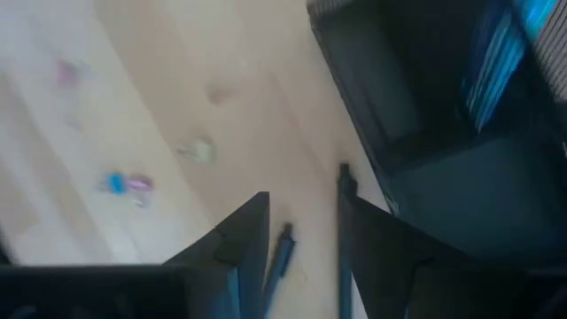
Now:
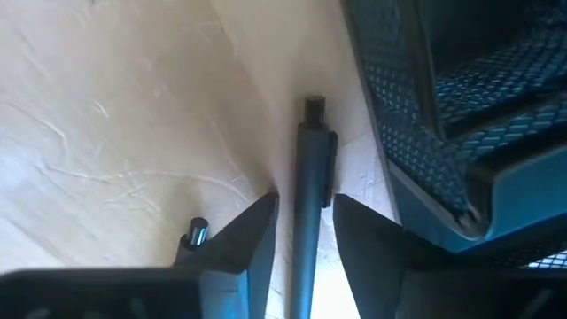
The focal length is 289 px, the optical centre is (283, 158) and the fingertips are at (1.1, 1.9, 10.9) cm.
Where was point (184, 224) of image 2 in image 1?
[281, 226]
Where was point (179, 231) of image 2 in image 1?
[279, 230]
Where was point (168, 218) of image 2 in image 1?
[274, 223]
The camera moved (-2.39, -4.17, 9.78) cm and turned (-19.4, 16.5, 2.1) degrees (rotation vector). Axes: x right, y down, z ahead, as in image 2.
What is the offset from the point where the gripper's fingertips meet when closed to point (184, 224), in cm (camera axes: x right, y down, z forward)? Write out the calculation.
In image 1: (281, 226)
Lens distortion: small
Without the rotation = (281, 226) rotated by (19.4, -16.5, -2.1) degrees = (196, 129)
Shift in y = 129 - 224 = -95 px
Pixels from centre = 129 - 158 = -29 px
Depth = (focal length · move down - pixels from centre · move ahead) / shift = (289 · (-4.17) - (-29) · 9.78) / (-95) = (-1205.13 - (-283.62)) / (-95) = -921.51 / (-95) = 9.7 cm
Right of the camera = (x - centre x) · depth / focal length = (184 - 283) · 9.7 / 289 = -3.3 cm
Down from the camera = (y - centre y) · depth / focal length = (224 - 158) · 9.7 / 289 = 2.2 cm
Offset = (right, down, depth) - fingertips = (-3.3, 2.2, 9.7) - (1.1, 1.9, 10.9) = (-4.4, 0.3, -1.2) cm
Would closing now pinch that exact spot? maybe
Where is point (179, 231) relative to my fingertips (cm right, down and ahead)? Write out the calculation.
In image 1: (279, 230)
Lens distortion: small
Without the rotation = (279, 230) rotated by (19.4, -16.5, -2.1) degrees = (194, 133)
Shift in y = 133 - 231 = -98 px
Pixels from centre = 133 - 158 = -25 px
Depth = (focal length · move down - pixels from centre · move ahead) / shift = (289 · (-4.17) - (-25) · 9.78) / (-98) = (-1205.13 - (-244.5)) / (-98) = -960.63 / (-98) = 9.8 cm
Right of the camera = (x - centre x) · depth / focal length = (179 - 283) · 9.8 / 289 = -3.5 cm
Down from the camera = (y - centre y) · depth / focal length = (231 - 158) · 9.8 / 289 = 2.5 cm
Offset = (right, down, depth) - fingertips = (-3.5, 2.5, 9.8) - (1.1, 1.9, 10.9) = (-4.6, 0.6, -1.1) cm
Would closing now pinch that exact spot? maybe
